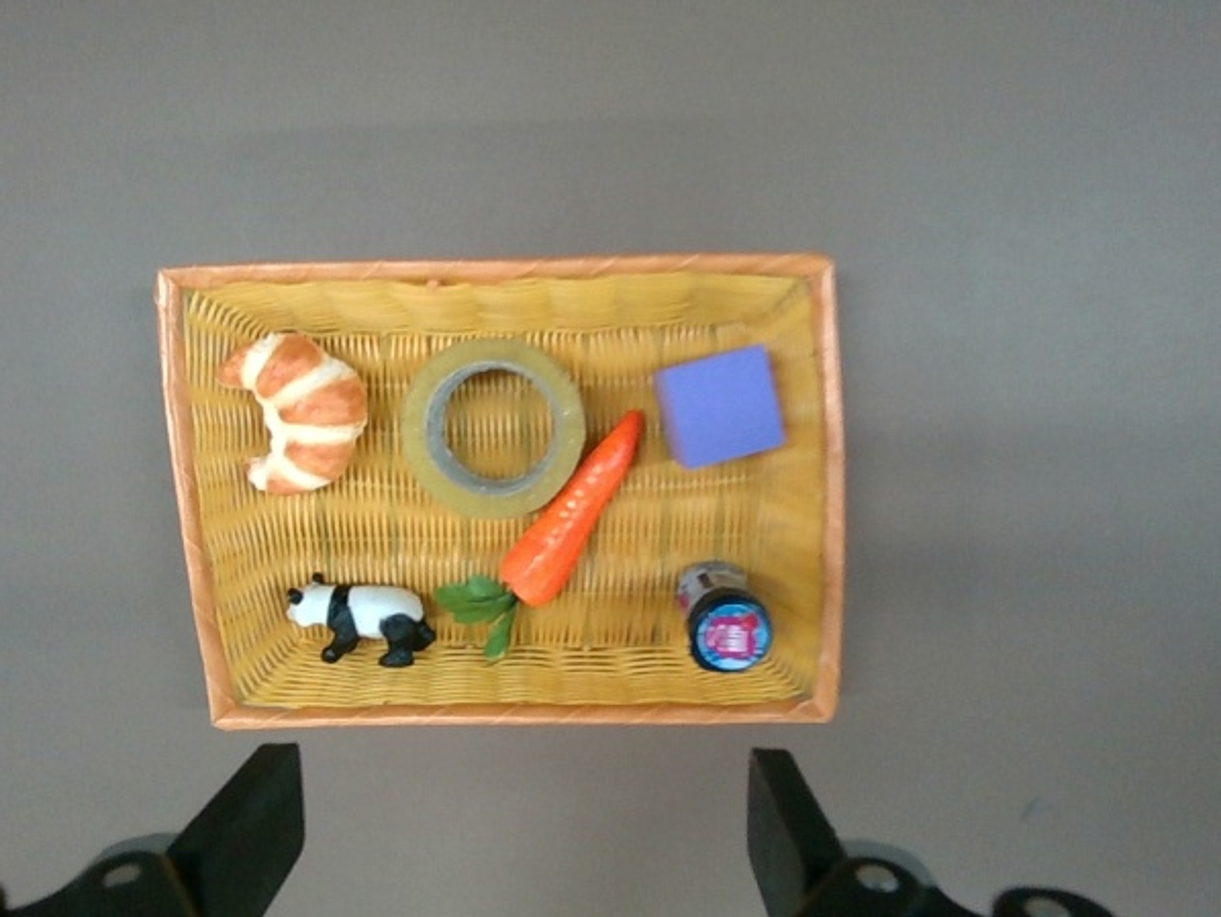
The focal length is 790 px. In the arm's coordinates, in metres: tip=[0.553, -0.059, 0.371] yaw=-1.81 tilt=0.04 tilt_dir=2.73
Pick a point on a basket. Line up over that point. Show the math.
Basket: at (601, 654)
Spot straight below the gripper: (561, 532)
Offset right in the picture ≈ 0.024 m
Offset up in the picture ≈ -0.090 m
Picture right, in the arm's axes = (cos(yaw), sin(yaw)) = (cos(-1.81), sin(-1.81)) = (-0.237, -0.972)
Picture up, in the arm's axes = (-sin(yaw), cos(yaw)) = (0.972, -0.237)
Move = offset right * picture right + offset up * picture up = 0.024 * (-0.237, -0.972) + (-0.090) * (0.972, -0.237) = (-0.093, -0.002) m
New position = tip + move = (0.553, -0.059) + (-0.093, -0.002) = (0.460, -0.061) m
Length of the move = sqrt((-0.093)^2 + (-0.002)^2) = 0.093 m
Lined up before the move (within 0.02 m)? 0.093 >= 0.02, so no
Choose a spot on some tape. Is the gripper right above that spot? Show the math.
Tape: at (474, 495)
Spot straight below the gripper: (561, 532)
Offset right in the picture ≈ -0.053 m
Offset up in the picture ≈ 0.026 m
Picture right, in the arm's axes = (cos(yaw), sin(yaw)) = (cos(-1.81), sin(-1.81)) = (-0.237, -0.972)
Picture up, in the arm's axes = (-sin(yaw), cos(yaw)) = (0.972, -0.237)
Move = offset right * picture right + offset up * picture up = -0.053 * (-0.237, -0.972) + 0.026 * (0.972, -0.237) = (0.038, 0.045) m
New position = tip + move = (0.553, -0.059) + (0.038, 0.045) = (0.591, -0.014) m
Length of the move = sqrt(0.038^2 + 0.045^2) = 0.059 m
Lined up (within 0.02 m)? 0.059 >= 0.02, so no
